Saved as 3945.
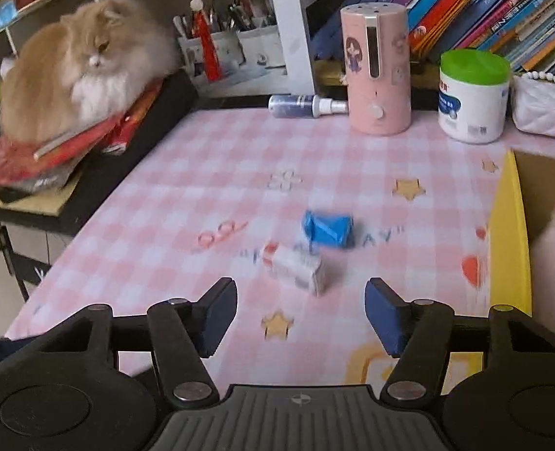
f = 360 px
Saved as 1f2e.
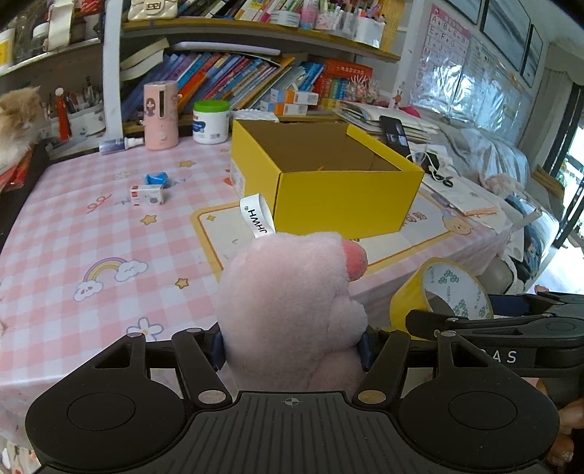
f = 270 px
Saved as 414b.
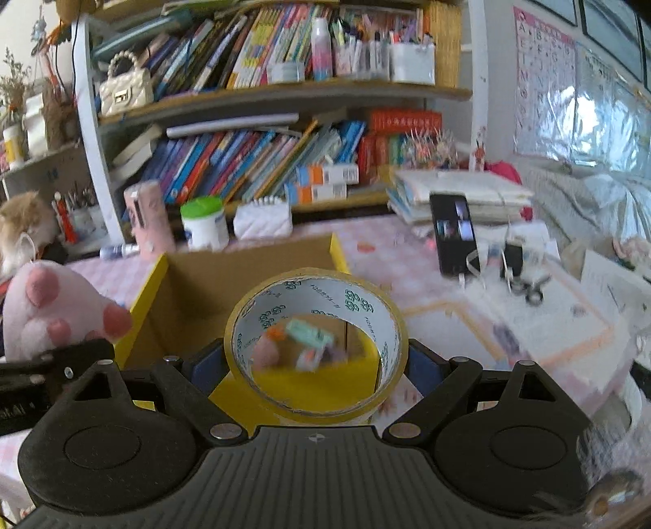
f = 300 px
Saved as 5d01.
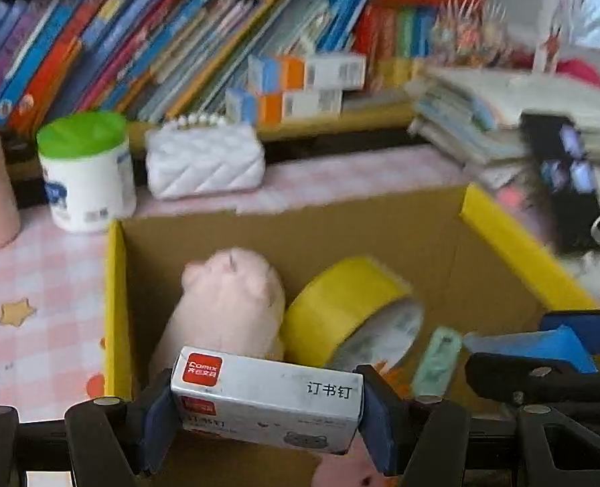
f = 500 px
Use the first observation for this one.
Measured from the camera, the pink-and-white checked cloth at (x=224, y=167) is 0.45 m away.
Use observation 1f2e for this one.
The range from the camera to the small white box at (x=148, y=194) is 0.38 m.
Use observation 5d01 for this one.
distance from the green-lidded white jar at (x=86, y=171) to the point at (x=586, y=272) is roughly 0.49 m
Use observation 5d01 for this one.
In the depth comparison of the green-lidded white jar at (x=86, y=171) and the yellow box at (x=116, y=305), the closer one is the yellow box.
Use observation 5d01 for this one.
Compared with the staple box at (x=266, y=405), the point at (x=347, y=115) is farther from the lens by 0.53 m.
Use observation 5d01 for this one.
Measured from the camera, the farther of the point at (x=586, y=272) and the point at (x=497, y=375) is the point at (x=586, y=272).
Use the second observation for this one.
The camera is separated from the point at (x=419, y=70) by 1.14 m.
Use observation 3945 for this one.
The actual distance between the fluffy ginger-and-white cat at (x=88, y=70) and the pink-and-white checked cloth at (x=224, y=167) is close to 0.28 m.
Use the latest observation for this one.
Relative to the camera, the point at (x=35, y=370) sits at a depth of 0.31 m.
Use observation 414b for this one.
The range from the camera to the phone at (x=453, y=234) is 0.48 m.
